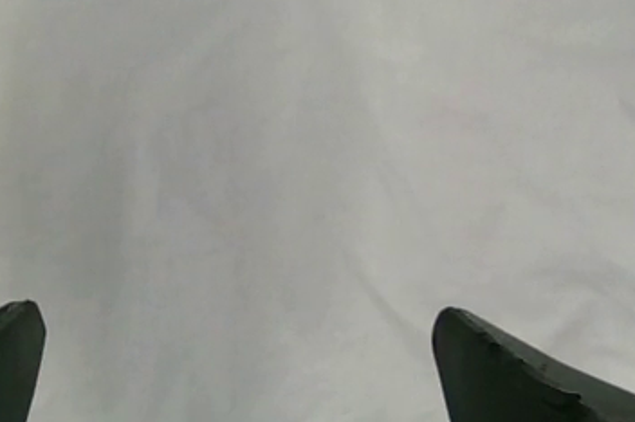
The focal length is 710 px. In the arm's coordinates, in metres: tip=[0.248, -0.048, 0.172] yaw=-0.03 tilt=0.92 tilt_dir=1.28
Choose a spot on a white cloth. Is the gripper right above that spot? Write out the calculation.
White cloth: pixel (312, 71)
Going straight down, the gripper lands at: (117, 278)
Gap right in the image ≈ 0.089 m
Gap up in the image ≈ 0.097 m
Image right, in the arm's axes = (cos(yaw), sin(yaw)) = (cos(-0.03), sin(-0.03)) = (1.000, -0.030)
Image up, in the arm's axes = (-sin(yaw), cos(yaw)) = (0.030, 1.000)
Move = gap right × image right + gap up × image up = 0.089 × (1.000, -0.030) + 0.097 × (0.030, 1.000) = (0.092, 0.094) m
Goal = tip + move = (0.248, -0.048) + (0.092, 0.094) = (0.340, 0.046) m
Distance to move = √(0.092² + 0.094²) = 0.132 m
Lined up (within 0.02 m)? 0.132 ≥ 0.02, so no
